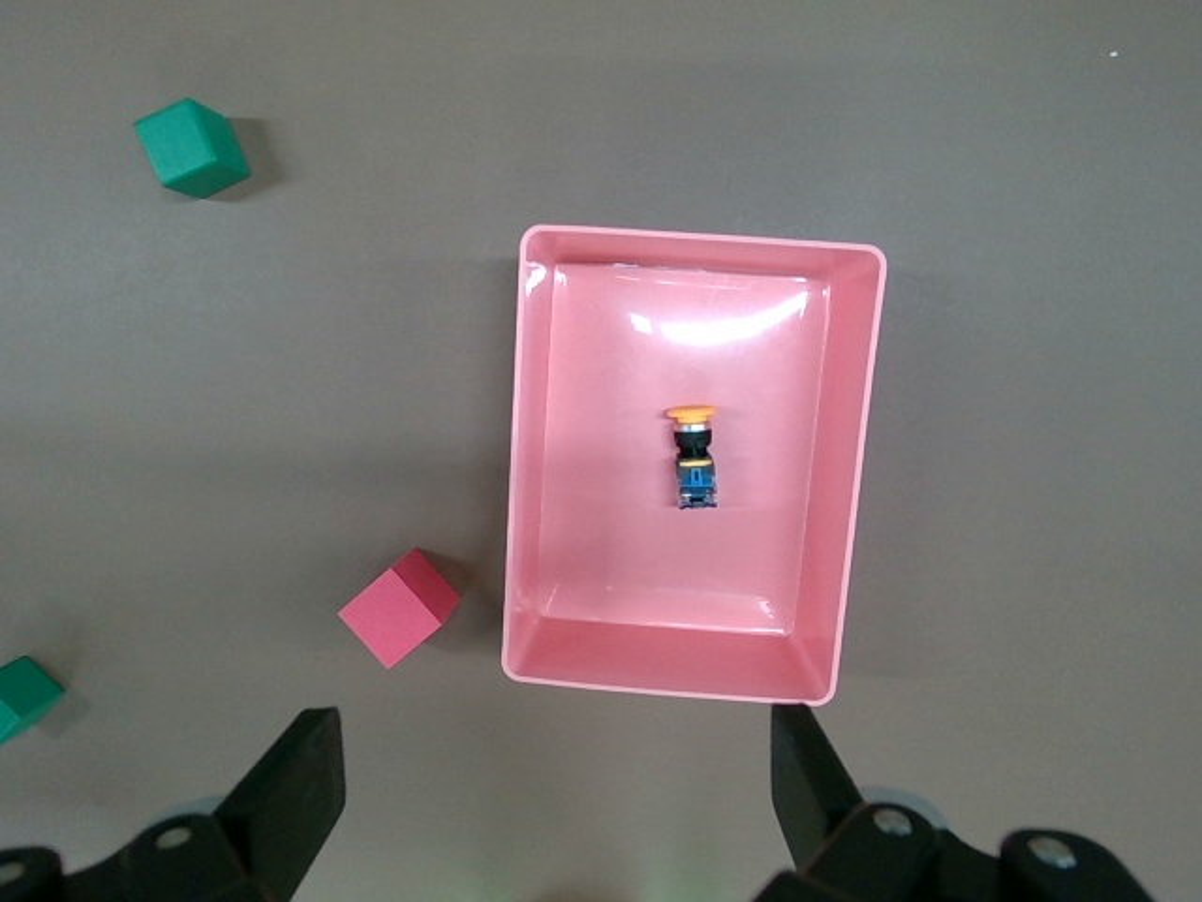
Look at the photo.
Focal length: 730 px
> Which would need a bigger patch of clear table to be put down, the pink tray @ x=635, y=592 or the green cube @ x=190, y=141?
The pink tray
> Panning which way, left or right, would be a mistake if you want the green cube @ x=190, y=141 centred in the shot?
Right
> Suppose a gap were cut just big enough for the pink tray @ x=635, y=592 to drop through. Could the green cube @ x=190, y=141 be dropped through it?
Yes
